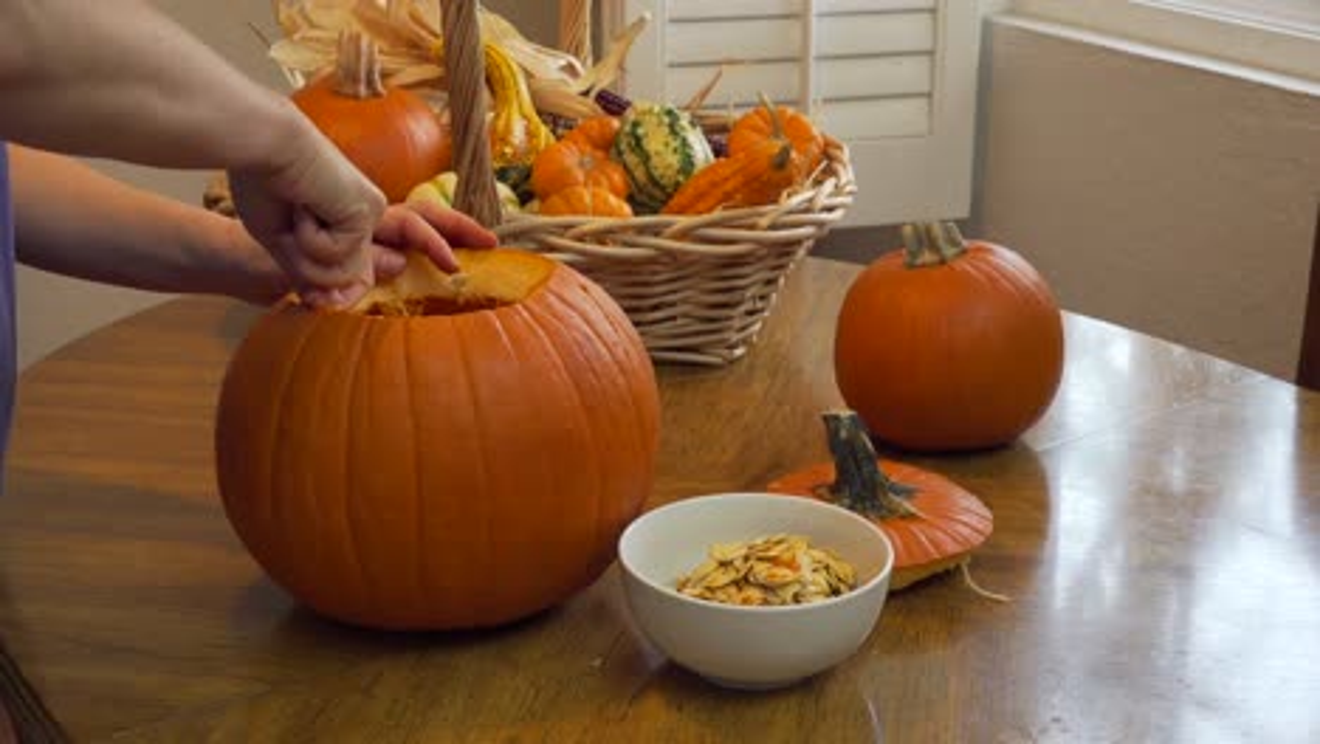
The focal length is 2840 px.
Taking depth into account, the pumpkin lid with stem at pixel [895, 503] and the white ceramic bowl at pixel [751, 627] are 0.22 m apart.
The large orange pumpkin at pixel [441, 441] sits 1.65 m from the camera.
Straight-line distance, the wicker basket at pixel [695, 263] to the large orange pumpkin at pixel [441, 441]: 0.51 m.
When the wicker basket at pixel [695, 263] and the pumpkin lid with stem at pixel [895, 503] are compared by camera distance, the farther is the wicker basket.
A string stretched from pixel [306, 536] to pixel [150, 443] would measure 0.39 m.
Between pixel [898, 339] and pixel [850, 463], the distance is 0.22 m.
